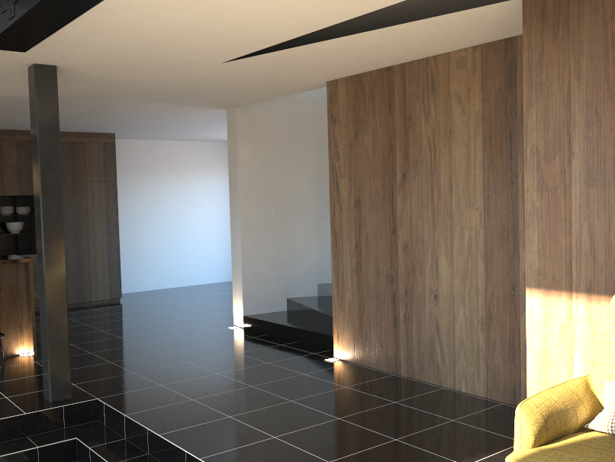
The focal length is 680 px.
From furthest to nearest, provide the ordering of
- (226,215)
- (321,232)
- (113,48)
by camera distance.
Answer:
(226,215) → (321,232) → (113,48)

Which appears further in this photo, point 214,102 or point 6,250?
point 6,250

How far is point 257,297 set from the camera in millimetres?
8406

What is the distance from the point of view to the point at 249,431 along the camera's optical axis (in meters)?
4.63

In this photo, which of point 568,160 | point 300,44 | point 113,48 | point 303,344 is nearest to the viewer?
point 568,160

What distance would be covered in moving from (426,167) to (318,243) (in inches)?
129

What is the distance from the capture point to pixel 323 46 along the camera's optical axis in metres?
4.99

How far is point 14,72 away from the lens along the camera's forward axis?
557 cm

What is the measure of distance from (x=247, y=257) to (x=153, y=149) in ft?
15.2

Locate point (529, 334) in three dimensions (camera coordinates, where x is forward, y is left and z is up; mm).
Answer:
(3963, -1290, -600)

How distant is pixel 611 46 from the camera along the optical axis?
11.5ft

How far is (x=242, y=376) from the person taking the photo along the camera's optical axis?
19.8 feet

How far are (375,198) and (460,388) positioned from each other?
1791mm

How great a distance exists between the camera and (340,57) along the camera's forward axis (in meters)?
5.42

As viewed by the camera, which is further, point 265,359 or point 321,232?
point 321,232

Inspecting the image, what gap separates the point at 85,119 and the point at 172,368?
4.04m

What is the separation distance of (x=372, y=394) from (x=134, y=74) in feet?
11.1

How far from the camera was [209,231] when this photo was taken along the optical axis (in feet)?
42.1

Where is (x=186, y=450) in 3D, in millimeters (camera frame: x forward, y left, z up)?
(4303, 772, -1397)

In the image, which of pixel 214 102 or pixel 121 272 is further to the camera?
pixel 121 272

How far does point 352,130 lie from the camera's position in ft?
20.5

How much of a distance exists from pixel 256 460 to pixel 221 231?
9099mm

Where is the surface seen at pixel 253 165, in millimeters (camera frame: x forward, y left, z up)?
(8326, 664, 808)
